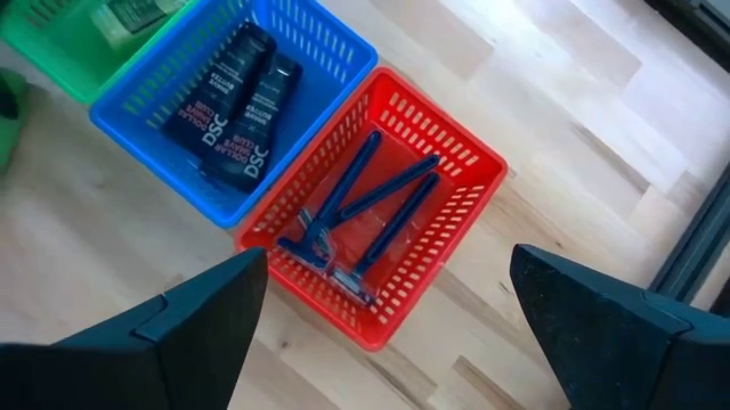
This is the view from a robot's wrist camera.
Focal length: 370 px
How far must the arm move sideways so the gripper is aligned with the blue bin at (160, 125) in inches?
left 6.4

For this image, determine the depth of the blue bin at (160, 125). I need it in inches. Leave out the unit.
10.8

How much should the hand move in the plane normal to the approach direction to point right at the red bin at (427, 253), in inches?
right 1.3, down 2.6

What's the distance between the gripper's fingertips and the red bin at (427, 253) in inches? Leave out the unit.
6.1

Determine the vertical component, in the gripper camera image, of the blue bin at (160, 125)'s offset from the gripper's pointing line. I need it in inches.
up 0.6

